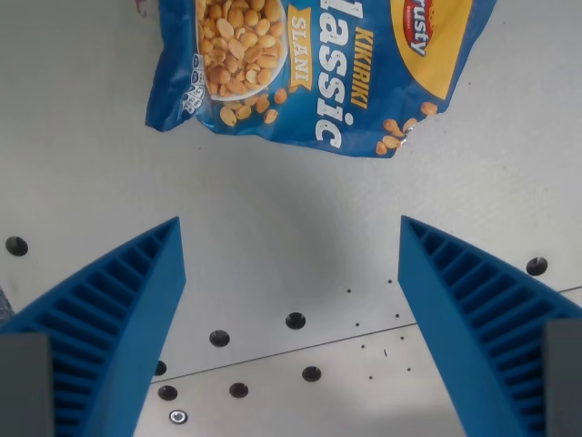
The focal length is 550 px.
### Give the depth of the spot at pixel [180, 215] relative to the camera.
The depth of the spot at pixel [180, 215] is 44.5 cm.

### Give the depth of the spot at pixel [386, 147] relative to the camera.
The depth of the spot at pixel [386, 147] is 39.7 cm.

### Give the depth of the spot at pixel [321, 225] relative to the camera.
The depth of the spot at pixel [321, 225] is 45.1 cm.

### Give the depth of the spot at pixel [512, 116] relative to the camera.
The depth of the spot at pixel [512, 116] is 41.7 cm.

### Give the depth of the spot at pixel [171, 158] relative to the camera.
The depth of the spot at pixel [171, 158] is 42.5 cm.

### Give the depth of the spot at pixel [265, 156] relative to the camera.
The depth of the spot at pixel [265, 156] is 42.6 cm.

